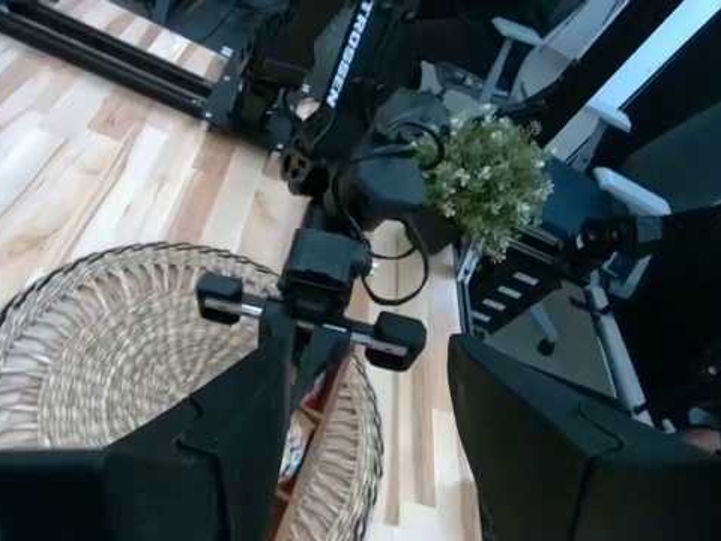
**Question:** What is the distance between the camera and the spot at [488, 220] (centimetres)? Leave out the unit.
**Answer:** 62.7

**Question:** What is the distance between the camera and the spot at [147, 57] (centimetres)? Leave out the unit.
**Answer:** 69.6

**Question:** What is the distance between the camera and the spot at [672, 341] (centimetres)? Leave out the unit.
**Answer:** 227.3

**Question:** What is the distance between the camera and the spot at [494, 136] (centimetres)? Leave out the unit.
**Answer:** 60.6

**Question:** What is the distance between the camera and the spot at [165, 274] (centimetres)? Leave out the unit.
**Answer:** 50.2

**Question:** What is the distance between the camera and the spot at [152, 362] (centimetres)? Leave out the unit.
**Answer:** 43.9

